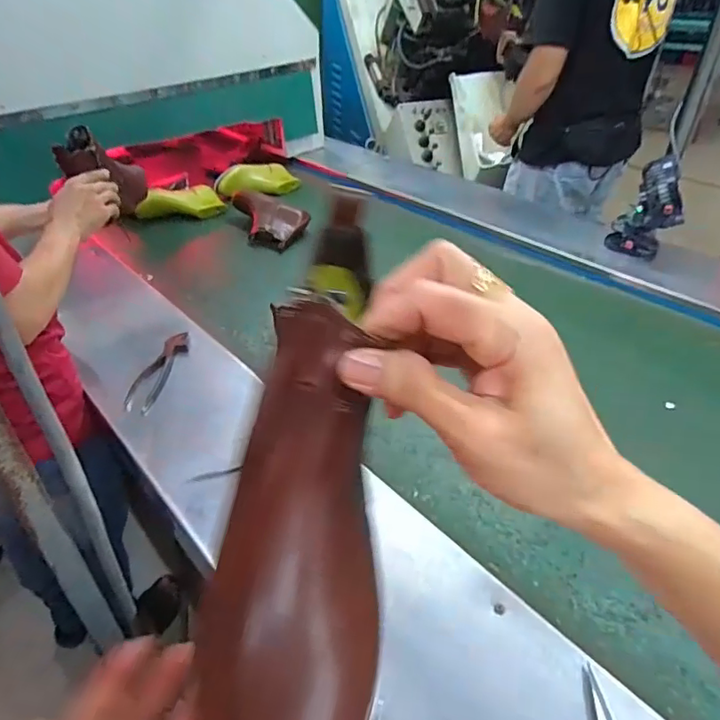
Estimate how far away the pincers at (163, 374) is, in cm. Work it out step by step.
Endpoints: (184, 332), (128, 410)
True size ≈ 16.2 cm
Size in the image = √((184 - 128)² + (410 - 332)²) = 96 px
Focal length ≈ 530 px
Distance = focal length · true size / size in the image = 530 · 16.2 / 96 = 89.4 cm
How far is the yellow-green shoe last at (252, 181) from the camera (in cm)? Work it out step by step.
Endpoints: (215, 182), (299, 179)
True size ≈ 25.2 cm
Size in the image = √((299 - 215)² + (182 - 179)²) = 84 px
Distance = focal length · true size / size in the image = 530 · 25.2 / 84 = 159.0 cm
